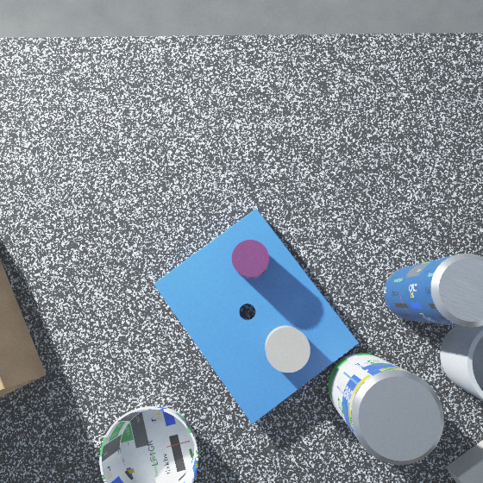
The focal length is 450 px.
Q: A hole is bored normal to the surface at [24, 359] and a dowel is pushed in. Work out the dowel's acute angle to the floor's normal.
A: Roughly 90 deg
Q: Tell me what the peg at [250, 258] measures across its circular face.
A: Roughly 0.034 metres
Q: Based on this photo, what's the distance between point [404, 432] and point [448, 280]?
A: Roughly 0.113 metres
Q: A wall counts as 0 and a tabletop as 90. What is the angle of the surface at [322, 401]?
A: Roughly 90 deg
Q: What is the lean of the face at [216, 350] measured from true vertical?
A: Roughly 90 deg
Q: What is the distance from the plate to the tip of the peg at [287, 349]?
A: Roughly 0.028 metres
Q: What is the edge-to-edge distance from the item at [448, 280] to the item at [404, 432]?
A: Roughly 0.045 metres
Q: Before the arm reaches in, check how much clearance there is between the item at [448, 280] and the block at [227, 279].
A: Roughly 0.047 metres
